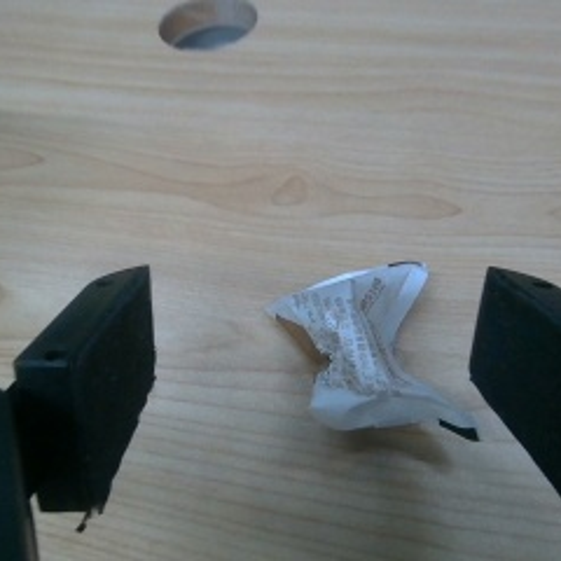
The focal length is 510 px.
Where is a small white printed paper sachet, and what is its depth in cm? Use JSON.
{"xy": [349, 309], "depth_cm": 12.8}
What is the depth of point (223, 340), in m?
0.154
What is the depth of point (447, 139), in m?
0.190
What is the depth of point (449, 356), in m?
0.144
